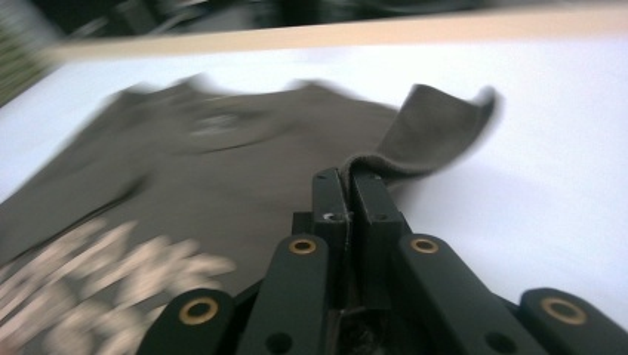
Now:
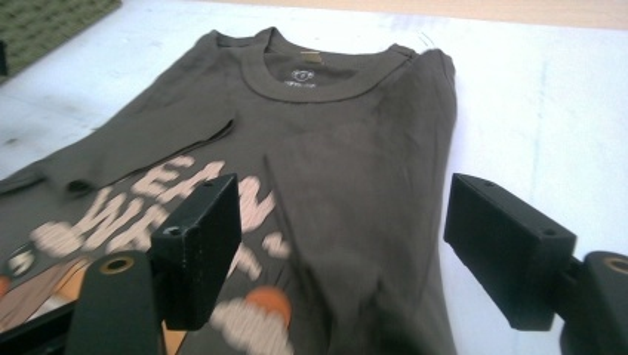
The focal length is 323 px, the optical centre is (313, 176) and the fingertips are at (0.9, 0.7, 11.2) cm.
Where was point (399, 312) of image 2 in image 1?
out of view
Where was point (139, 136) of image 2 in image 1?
[45, 207]
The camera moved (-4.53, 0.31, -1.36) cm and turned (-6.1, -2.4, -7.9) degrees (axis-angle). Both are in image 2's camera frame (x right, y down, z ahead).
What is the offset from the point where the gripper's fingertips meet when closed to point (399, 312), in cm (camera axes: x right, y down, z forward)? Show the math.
Same point in image 1: out of view, so can't triangulate
Estimated depth ≈ 12.6 cm
Right of the camera = (x − centre x) × depth ÷ focal length = (399 − 313) × 12.6 ÷ 323 = 3.4 cm
Down from the camera = (y − centre y) × depth ÷ focal length = (312 − 176) × 12.6 ÷ 323 = 5.3 cm
From the fingertips = (right, down, depth) − fingertips = (3.4, 5.3, 12.6) − (0.9, 0.7, 11.2) = (2.5, 4.6, 1.4) cm
Would closing now pinch that exact spot? no
